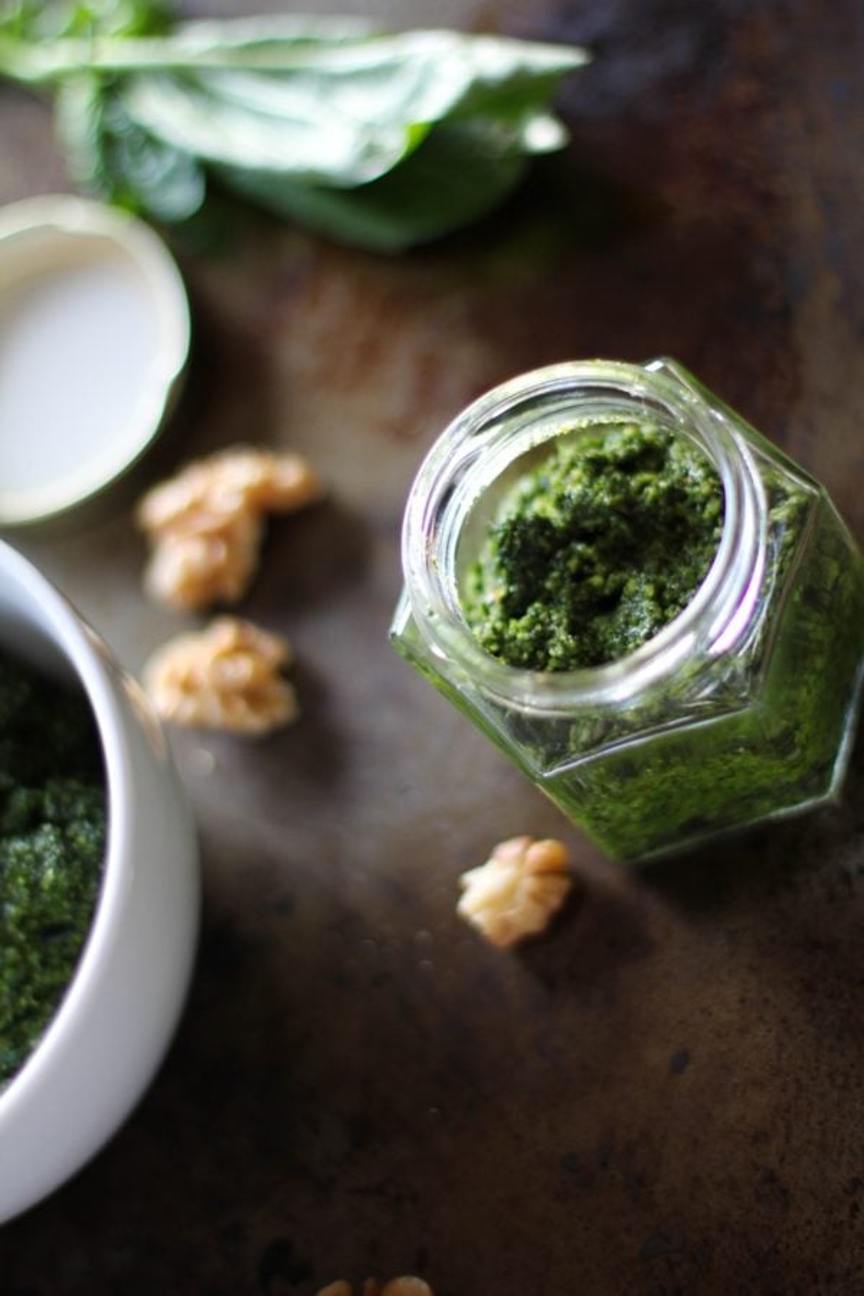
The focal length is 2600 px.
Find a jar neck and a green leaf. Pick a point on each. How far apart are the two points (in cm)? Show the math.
Jar neck: at (503, 452), depth ≈ 39.3 cm
Green leaf: at (339, 101), depth ≈ 45.3 cm
Gap in the image plane ≈ 7.1 cm
Depth gap = 45.3 - 39.3 = 6.0 cm
Distance = sqrt(gap in the image plane^2 + depth gap^2) = sqrt(7.1^2 + 6.0^2) = 9.3 cm
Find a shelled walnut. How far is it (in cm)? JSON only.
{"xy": [218, 522], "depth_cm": 44.1}
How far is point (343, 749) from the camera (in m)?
0.43
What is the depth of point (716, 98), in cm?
44.4
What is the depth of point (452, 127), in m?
0.44
